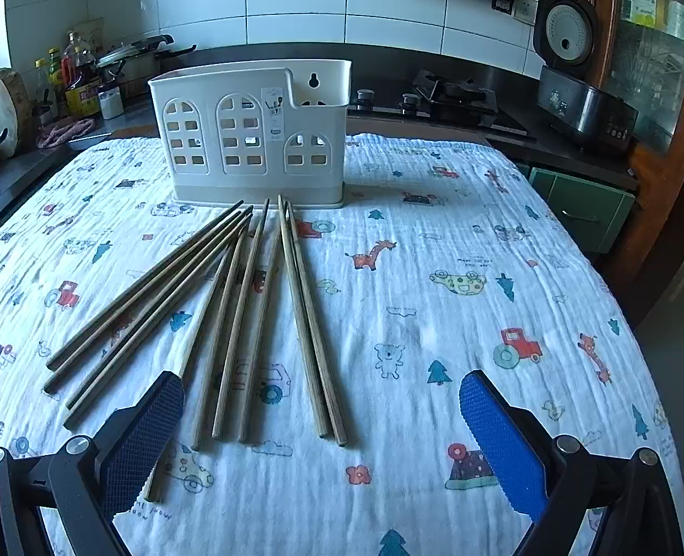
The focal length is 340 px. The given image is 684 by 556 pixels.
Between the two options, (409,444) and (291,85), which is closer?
(409,444)

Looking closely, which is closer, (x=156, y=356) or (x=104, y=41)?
(x=156, y=356)

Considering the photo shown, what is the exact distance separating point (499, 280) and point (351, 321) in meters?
0.138

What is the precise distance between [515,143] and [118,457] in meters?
0.811

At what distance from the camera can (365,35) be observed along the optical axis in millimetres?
908

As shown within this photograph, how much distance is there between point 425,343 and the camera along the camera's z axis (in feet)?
0.729

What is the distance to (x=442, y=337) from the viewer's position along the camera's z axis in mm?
227

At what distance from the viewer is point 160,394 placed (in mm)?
87

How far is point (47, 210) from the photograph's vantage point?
0.334 m

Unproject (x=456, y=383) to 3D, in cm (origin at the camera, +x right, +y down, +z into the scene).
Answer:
(7.3, 6.6, 20.0)

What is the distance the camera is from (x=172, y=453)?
0.152m

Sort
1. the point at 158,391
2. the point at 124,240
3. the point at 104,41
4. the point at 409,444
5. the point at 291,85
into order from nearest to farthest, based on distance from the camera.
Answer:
the point at 158,391 < the point at 409,444 < the point at 291,85 < the point at 124,240 < the point at 104,41

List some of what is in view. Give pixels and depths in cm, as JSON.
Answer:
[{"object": "rice cooker", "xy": [579, 91], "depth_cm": 63.9}, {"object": "stove", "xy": [452, 102], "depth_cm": 77.9}]

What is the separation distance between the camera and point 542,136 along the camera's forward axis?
736 mm

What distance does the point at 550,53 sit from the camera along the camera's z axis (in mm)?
743

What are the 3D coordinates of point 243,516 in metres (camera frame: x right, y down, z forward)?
(-0.047, 0.119, 0.134)

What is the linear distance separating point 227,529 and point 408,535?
9.0cm

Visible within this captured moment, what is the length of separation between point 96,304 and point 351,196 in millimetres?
274
